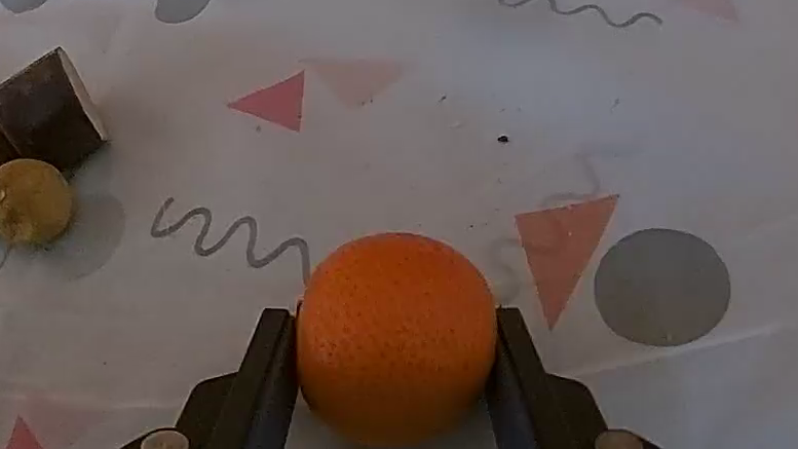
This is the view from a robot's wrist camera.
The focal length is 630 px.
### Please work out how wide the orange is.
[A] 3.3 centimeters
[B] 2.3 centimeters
[A]

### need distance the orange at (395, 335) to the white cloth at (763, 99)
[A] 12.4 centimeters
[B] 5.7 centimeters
[A]

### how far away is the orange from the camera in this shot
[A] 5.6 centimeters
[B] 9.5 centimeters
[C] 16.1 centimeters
[B]

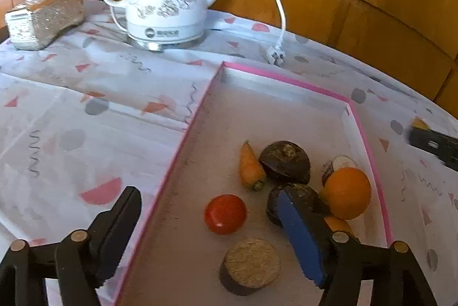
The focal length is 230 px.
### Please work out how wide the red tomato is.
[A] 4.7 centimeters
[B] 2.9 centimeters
[B]

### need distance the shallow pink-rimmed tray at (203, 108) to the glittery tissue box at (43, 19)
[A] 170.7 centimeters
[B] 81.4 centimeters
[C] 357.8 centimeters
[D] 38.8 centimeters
[D]

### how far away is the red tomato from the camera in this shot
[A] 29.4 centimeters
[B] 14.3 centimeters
[B]

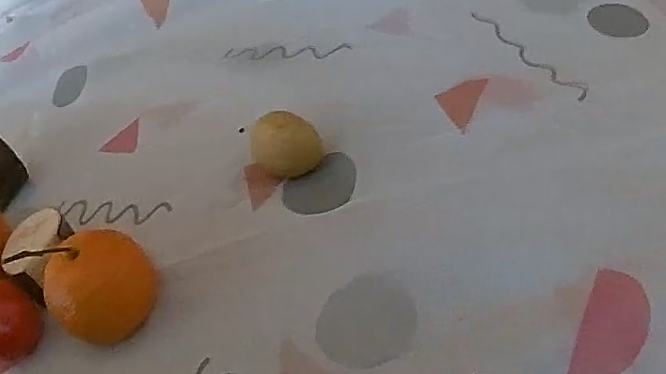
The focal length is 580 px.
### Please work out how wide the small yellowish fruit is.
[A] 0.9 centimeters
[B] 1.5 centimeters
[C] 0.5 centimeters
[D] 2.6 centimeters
[D]

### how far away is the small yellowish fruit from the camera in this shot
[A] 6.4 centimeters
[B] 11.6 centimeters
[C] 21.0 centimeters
[C]

